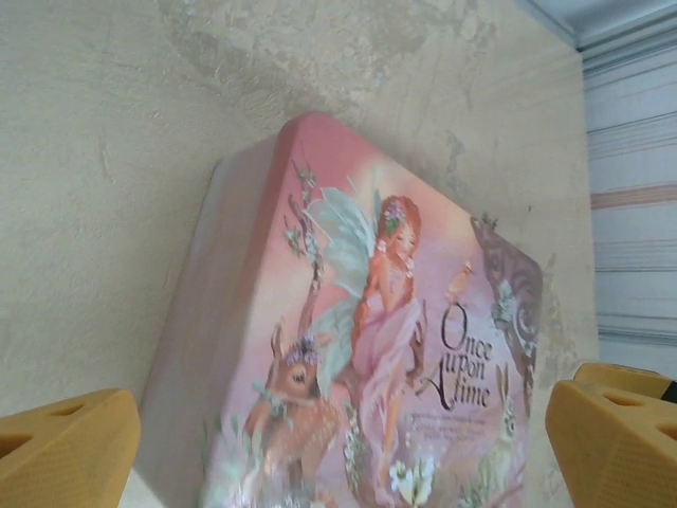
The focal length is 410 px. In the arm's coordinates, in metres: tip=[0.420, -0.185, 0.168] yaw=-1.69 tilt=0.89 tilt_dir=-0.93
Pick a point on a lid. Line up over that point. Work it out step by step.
Lid: pixel (361, 319)
Spot straight below the gripper: (136, 344)
Offset right in the image ≈ 0.071 m
Offset up in the image ≈ 0.015 m
Image right, in the arm's axes = (cos(yaw), sin(yaw)) = (cos(-1.69), sin(-1.69)) = (-0.119, -0.993)
Image up, in the arm's axes = (-sin(yaw), cos(yaw)) = (0.993, -0.119)
Move = offset right × image right + offset up × image up = 0.071 × (-0.119, -0.993) + 0.015 × (0.993, -0.119) = (0.006, -0.072) m
New position = tip + move = (0.420, -0.185) + (0.006, -0.072) = (0.426, -0.257) m
Distance to move = √(0.006² + (-0.072)²) = 0.072 m
Lined up before moving (within 0.02 m)? 0.072 ≥ 0.02, so no
